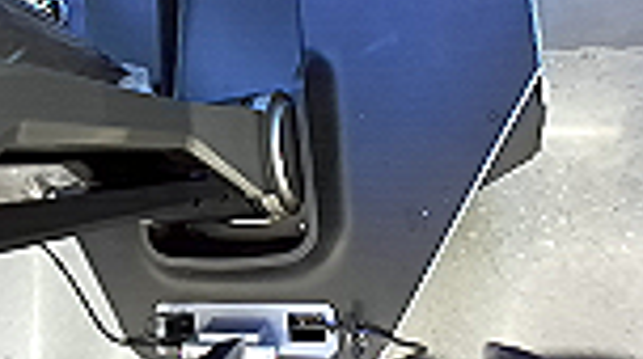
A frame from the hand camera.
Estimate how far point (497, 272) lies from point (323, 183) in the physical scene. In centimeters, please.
41.4 centimeters
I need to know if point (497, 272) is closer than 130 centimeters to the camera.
yes
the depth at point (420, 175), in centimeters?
37.0 centimeters
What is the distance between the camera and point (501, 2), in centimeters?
36.4 centimeters
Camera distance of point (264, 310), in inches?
15.9 inches
